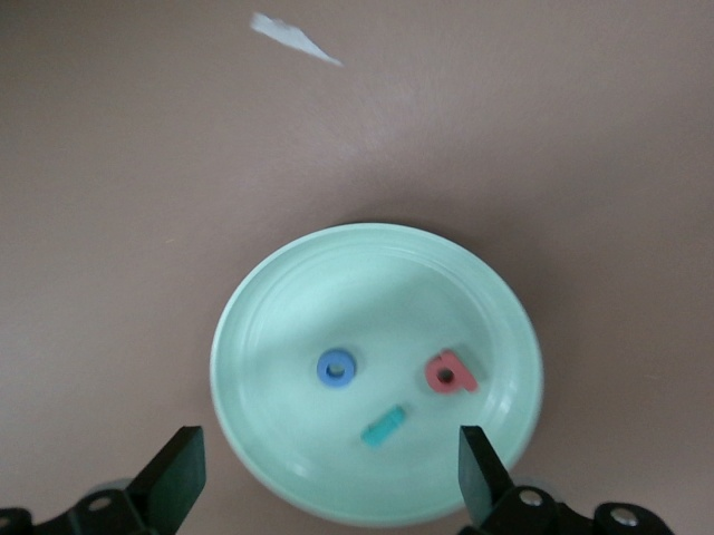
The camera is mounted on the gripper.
depth of the spot at (399, 274) (inches)	10.1
depth of the spot at (453, 159) (inches)	9.7
line length the spot at (399, 274) to the spot at (334, 380) (inches)	3.2
distance from camera to the spot at (334, 380) (inches)	10.8
